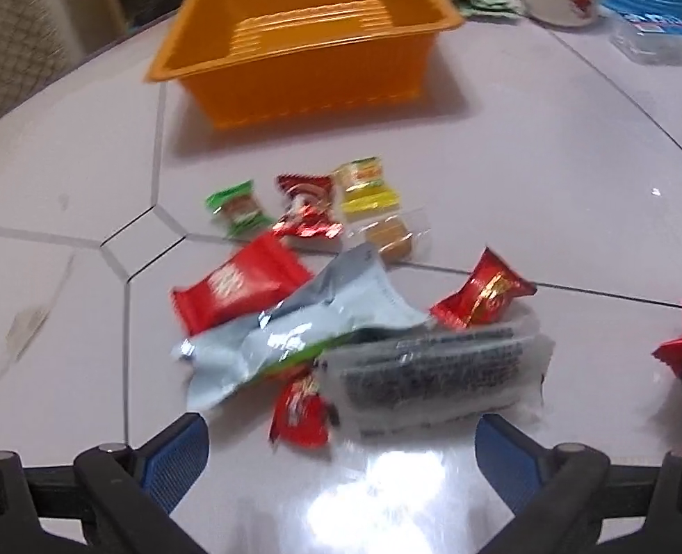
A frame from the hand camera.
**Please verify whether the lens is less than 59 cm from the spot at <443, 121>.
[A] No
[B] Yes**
[B] Yes

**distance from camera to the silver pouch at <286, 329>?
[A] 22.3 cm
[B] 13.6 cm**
[A] 22.3 cm

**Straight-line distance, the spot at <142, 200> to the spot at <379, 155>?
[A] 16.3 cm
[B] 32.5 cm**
[A] 16.3 cm

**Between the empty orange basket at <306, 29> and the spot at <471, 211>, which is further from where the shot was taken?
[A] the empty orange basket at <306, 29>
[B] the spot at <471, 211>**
[A] the empty orange basket at <306, 29>

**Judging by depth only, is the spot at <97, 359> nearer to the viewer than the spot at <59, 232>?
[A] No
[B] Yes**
[B] Yes

